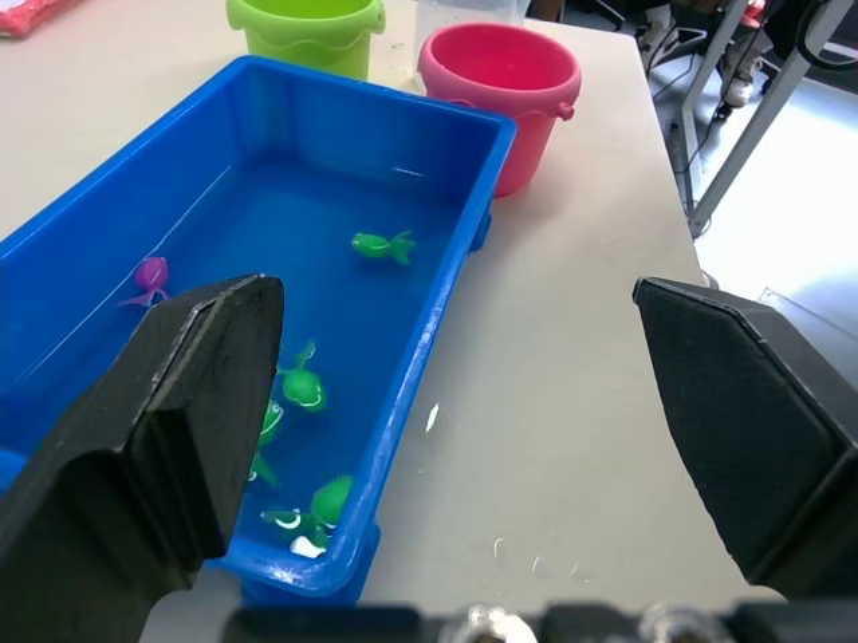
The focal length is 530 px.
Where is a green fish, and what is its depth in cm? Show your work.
Pixel: (373, 247)
Endpoints: (353, 247), (412, 247)
Span in the image = 412 - 353 = 59 px
Physical span ≈ 3.9 cm
Depth = focal length * physical span / span in the image = 530 * 3.9 / 59 = 35.0 cm
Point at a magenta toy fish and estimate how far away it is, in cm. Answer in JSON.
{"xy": [153, 273], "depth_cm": 29.1}
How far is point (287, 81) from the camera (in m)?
0.359
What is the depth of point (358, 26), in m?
0.403
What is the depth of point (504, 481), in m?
0.263
